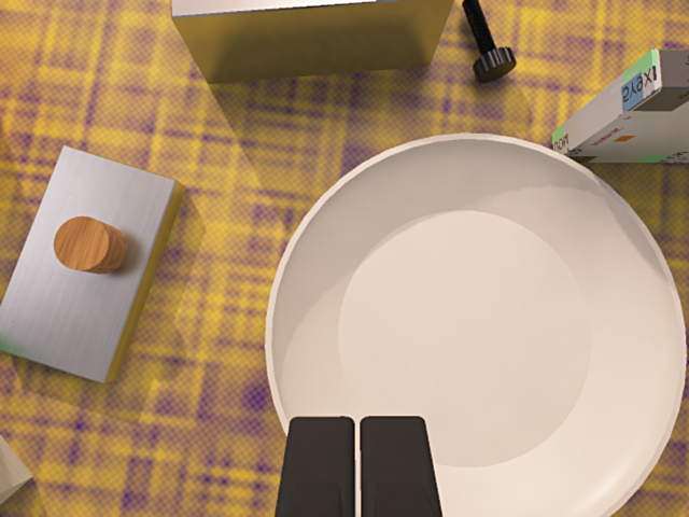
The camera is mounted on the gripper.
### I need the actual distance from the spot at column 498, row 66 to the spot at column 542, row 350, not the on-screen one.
10cm.

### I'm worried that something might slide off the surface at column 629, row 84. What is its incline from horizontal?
90°.

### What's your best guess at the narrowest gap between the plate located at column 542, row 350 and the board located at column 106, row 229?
4cm.

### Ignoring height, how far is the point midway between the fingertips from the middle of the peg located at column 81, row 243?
9cm.

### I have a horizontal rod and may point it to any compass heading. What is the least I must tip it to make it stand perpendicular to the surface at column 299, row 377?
57°.

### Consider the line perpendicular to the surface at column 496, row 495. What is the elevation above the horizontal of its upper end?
64°.

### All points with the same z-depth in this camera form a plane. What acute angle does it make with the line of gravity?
83°.

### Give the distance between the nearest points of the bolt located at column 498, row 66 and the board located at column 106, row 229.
11cm.

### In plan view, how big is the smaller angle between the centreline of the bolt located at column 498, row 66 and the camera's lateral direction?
72°.

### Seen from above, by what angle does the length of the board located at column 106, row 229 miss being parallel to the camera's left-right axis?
73°.

